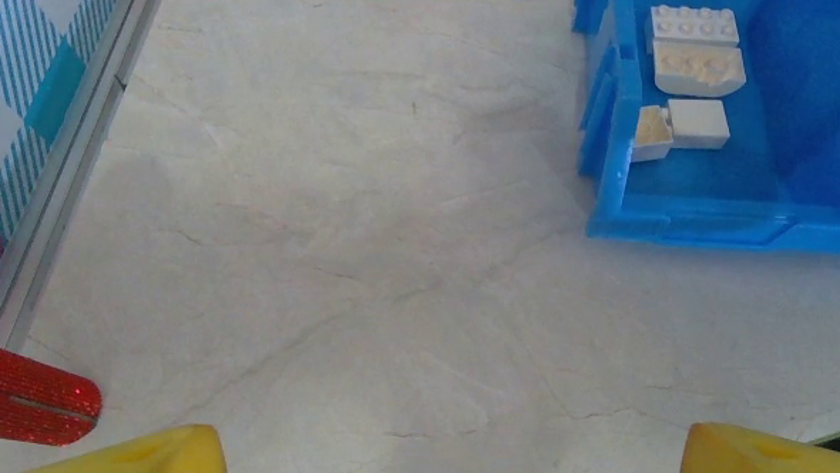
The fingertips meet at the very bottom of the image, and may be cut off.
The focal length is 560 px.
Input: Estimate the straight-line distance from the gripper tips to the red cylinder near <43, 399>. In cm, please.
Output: 27.3
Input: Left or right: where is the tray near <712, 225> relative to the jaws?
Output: right
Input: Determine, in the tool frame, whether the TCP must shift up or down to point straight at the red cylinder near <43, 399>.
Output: down
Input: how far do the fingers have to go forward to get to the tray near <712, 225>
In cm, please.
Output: 22.2
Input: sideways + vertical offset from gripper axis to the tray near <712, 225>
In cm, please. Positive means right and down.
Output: 15.1, 5.8
